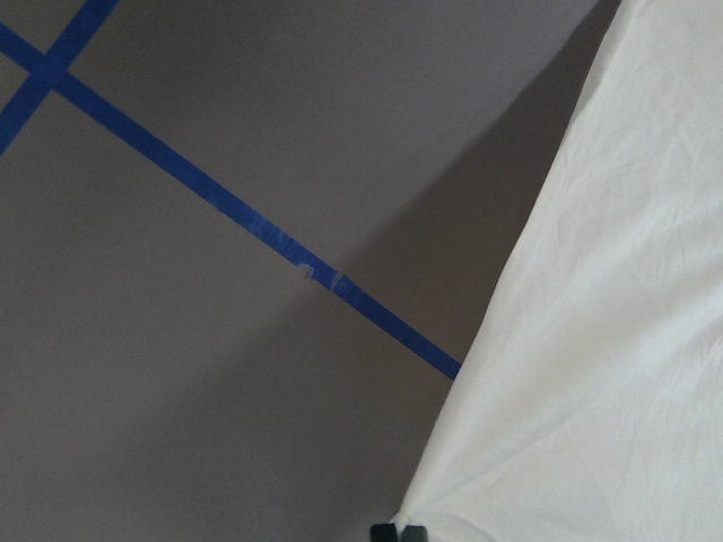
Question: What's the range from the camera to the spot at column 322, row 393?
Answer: 268mm

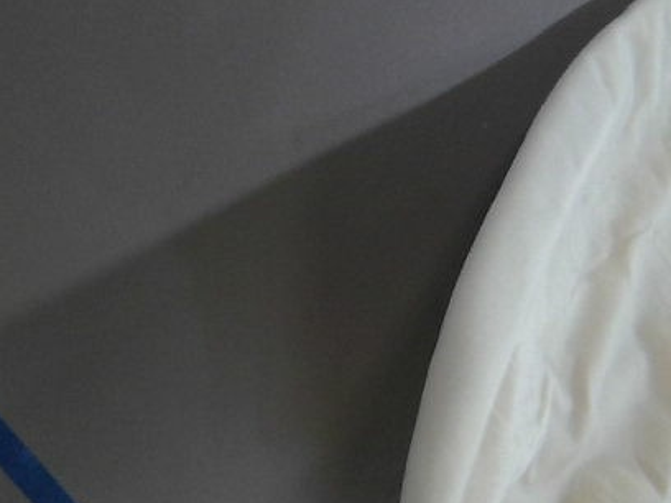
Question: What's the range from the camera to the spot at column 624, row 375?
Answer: 310mm

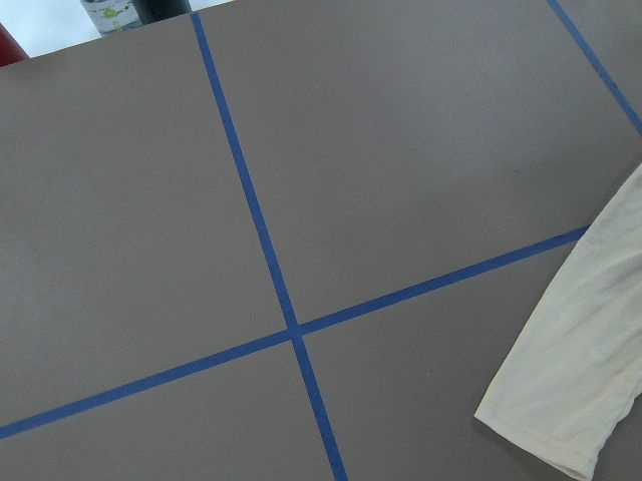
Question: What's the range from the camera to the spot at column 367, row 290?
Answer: 429mm

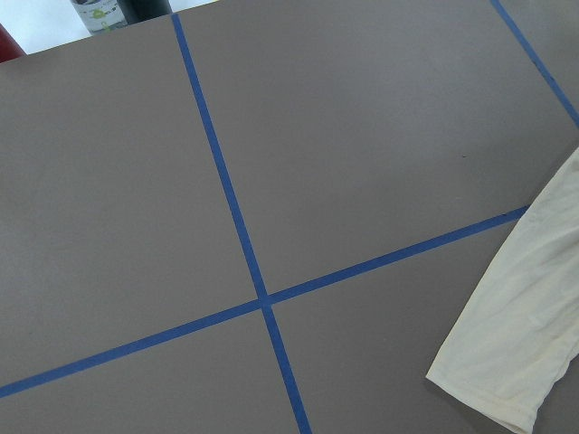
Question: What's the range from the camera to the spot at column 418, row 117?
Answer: 486mm

